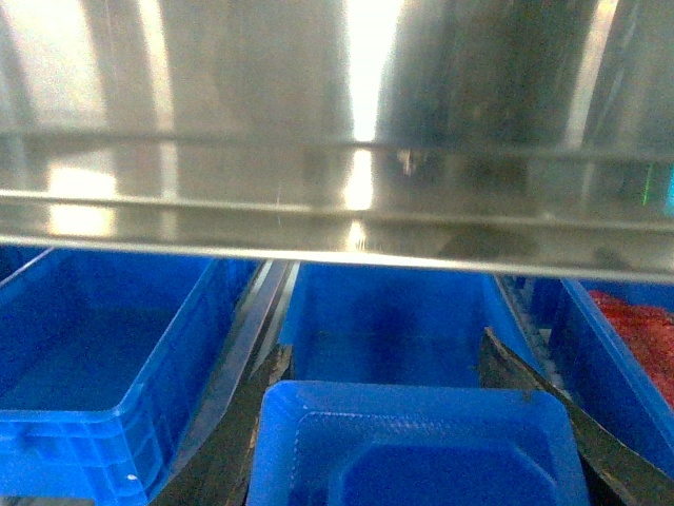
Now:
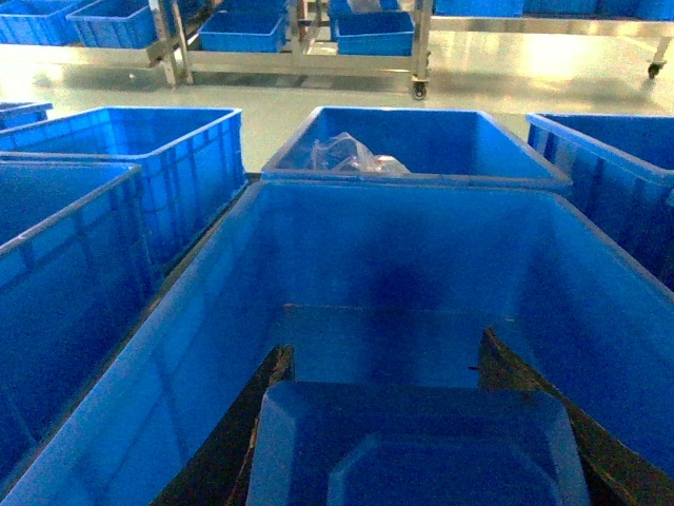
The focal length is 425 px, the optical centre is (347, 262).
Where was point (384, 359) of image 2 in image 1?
[385, 368]
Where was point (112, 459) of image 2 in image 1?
hidden
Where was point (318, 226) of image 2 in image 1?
[342, 283]
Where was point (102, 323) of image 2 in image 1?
[210, 346]
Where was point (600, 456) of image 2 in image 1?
on the gripper
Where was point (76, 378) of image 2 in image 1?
[201, 380]
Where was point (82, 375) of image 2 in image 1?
[203, 379]
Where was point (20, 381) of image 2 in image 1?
[185, 381]
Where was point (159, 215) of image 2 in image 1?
[230, 269]
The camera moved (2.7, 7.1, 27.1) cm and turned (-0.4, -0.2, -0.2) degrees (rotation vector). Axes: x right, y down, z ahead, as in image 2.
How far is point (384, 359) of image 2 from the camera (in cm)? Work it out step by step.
In image 1: (385, 368)
Lens distortion: small
Corrected for the turn = (385, 368) rotated by (0.4, 0.2, 0.2) degrees = (386, 365)
Parallax in y = 365 - 359 = 6 px, too small to triangulate
Depth ≈ 44.4 cm
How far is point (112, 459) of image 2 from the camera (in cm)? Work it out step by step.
In image 1: hidden, so can't triangulate
Depth ≈ 18.1 cm
